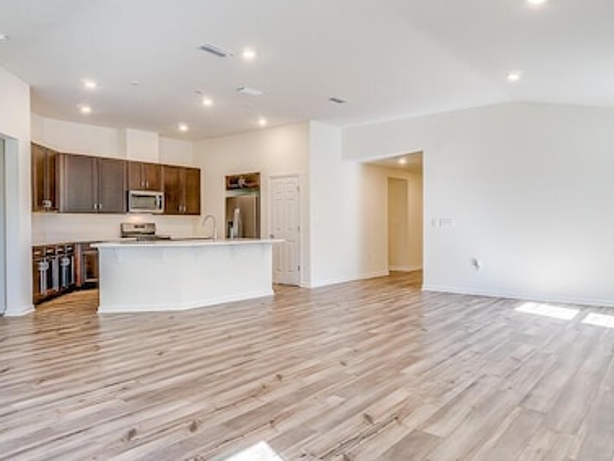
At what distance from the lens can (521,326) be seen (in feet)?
16.9

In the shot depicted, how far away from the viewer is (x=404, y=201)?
11487 mm

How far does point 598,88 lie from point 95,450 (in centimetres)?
593

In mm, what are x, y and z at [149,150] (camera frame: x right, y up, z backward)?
(-3042, 1532, -9021)

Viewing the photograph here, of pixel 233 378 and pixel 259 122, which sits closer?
pixel 233 378

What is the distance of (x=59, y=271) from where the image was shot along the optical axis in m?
7.30

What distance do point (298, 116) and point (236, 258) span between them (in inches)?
105

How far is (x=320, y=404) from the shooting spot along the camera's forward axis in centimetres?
292

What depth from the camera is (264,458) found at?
226 centimetres

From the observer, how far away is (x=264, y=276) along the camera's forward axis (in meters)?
7.37

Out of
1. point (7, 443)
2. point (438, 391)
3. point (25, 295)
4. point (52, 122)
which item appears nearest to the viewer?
point (7, 443)

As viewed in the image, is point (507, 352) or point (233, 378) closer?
point (233, 378)

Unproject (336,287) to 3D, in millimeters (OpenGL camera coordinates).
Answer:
(511, -1009, -8345)

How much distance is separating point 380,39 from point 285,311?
3.36 meters

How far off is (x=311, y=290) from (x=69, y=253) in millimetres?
4057

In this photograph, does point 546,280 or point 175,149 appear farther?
point 175,149

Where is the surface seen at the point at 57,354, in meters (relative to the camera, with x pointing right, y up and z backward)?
(-2.17, -1.08, -4.05)

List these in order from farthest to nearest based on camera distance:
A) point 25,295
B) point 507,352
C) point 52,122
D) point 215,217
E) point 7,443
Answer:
point 215,217
point 52,122
point 25,295
point 507,352
point 7,443

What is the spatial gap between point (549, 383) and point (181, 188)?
765 cm

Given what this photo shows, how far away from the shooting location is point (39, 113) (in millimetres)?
7542

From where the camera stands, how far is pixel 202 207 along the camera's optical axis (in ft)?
32.5

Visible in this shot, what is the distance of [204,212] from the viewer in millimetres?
9885

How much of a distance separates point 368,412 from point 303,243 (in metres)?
5.65
